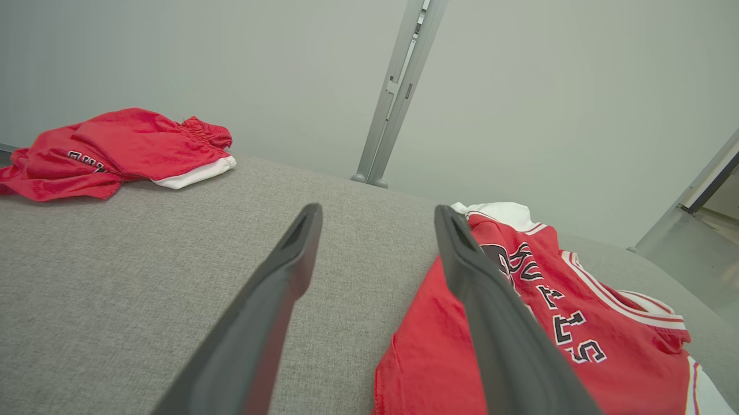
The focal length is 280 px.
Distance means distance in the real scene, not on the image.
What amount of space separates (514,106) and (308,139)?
20.53 inches

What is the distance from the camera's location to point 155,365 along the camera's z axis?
16.2 centimetres

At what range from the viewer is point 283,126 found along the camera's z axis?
70.0 cm

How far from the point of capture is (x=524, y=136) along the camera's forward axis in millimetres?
731

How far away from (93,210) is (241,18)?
51.6 centimetres

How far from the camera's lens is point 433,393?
0.173 metres

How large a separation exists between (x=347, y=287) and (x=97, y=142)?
0.291m

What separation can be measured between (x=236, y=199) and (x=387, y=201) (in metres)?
0.204

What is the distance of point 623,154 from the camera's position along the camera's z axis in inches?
30.28

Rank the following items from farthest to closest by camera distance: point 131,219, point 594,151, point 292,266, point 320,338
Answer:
1. point 594,151
2. point 131,219
3. point 320,338
4. point 292,266

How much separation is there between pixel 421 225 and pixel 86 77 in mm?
830

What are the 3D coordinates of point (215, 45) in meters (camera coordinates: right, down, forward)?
(-0.337, -0.336, 0.605)

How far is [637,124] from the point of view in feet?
2.385

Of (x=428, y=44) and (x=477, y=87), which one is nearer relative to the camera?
(x=428, y=44)

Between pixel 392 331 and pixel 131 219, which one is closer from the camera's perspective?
pixel 392 331

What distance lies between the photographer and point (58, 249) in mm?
204

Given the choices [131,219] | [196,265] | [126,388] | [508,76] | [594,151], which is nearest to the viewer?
[126,388]

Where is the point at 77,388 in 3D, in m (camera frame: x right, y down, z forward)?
(-0.159, 0.104, 0.141)

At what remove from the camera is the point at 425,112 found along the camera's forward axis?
0.695 metres

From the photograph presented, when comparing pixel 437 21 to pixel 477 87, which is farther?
pixel 477 87

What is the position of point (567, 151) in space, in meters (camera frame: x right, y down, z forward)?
(0.540, -0.127, 0.758)

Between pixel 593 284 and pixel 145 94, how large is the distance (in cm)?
93.4

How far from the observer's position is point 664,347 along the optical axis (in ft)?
0.930
